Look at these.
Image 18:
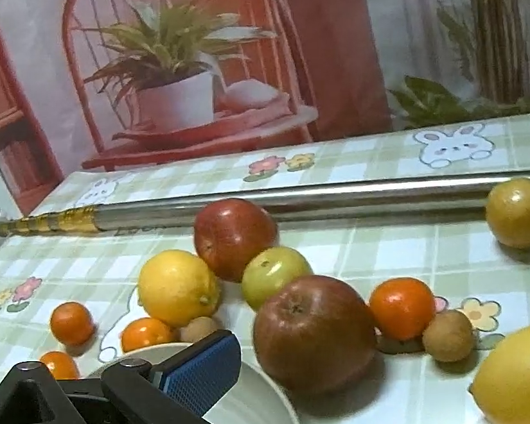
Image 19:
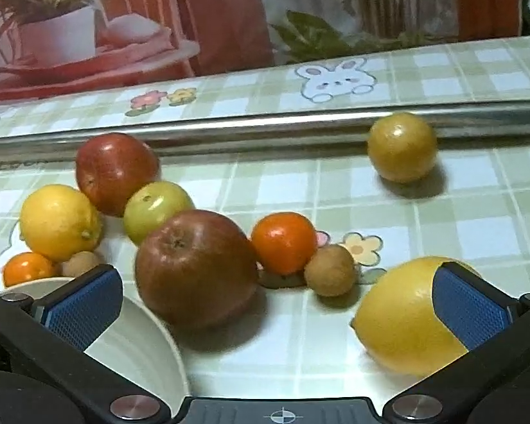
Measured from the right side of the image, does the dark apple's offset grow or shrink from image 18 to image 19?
grow
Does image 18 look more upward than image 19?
yes
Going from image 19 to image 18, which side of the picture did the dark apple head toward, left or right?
right
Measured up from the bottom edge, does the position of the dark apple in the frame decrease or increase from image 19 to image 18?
decrease
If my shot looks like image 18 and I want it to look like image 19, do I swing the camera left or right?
right
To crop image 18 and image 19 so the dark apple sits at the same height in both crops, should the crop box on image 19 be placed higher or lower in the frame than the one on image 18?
higher
